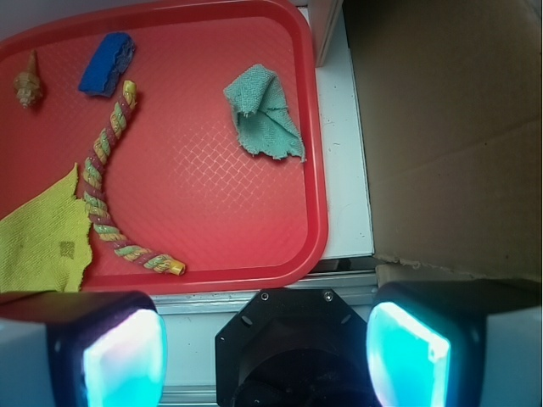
Operator: Point (134, 106) is how far from the camera, in centimetres?
Robot: 29.9
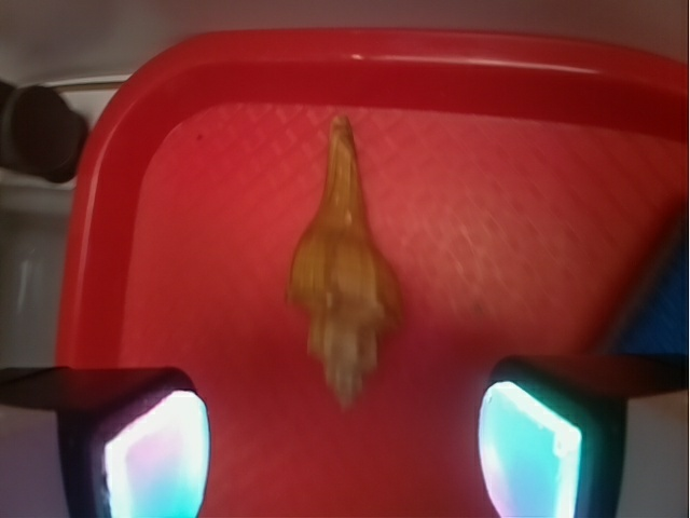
Operator: Point (488, 124) is how far from the camera, in centimetres?
Robot: 12.7
